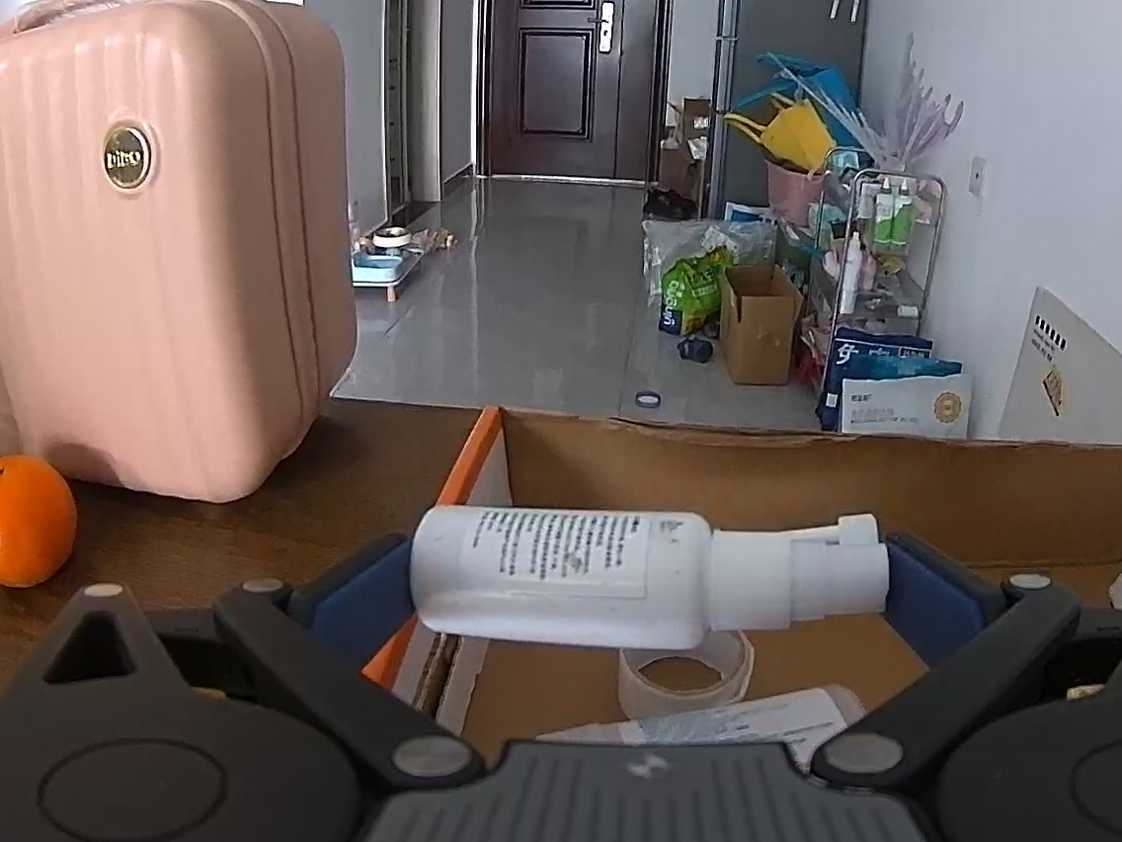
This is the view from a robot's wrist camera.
Vertical direction in the photo, the pink case located at <102, 235> to the white spray bottle: down.
Pushing the pink case located at <102, 235> to the white spray bottle moves it, in depth from the camera, closer
depth from camera, the open cardboard box located at <851, 482> vs the white spray bottle: farther
To bring the open cardboard box located at <851, 482> to the horizontal middle of the image, push it to the left.
The horizontal direction the open cardboard box located at <851, 482> must move in the image to reach the pink case located at <102, 235> is left.
Horizontally in the image, the open cardboard box located at <851, 482> is, relative to the white spray bottle, to the right.
The way the open cardboard box located at <851, 482> must go, vertically in the frame, to land at the pink case located at <102, 235> is up.
